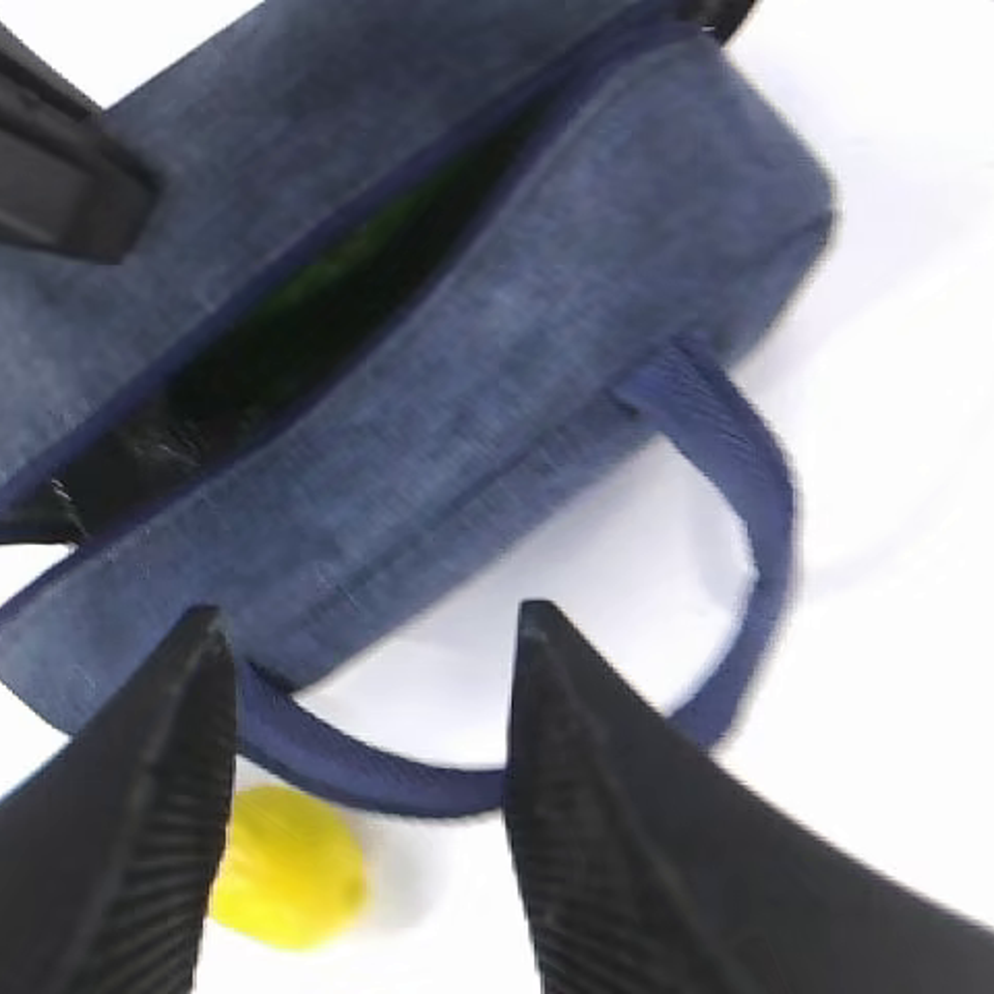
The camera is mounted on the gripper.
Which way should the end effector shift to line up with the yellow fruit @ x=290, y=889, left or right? left
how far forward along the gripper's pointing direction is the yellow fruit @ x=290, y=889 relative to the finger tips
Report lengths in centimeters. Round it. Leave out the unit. 13
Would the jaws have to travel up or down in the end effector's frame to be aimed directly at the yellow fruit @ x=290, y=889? down
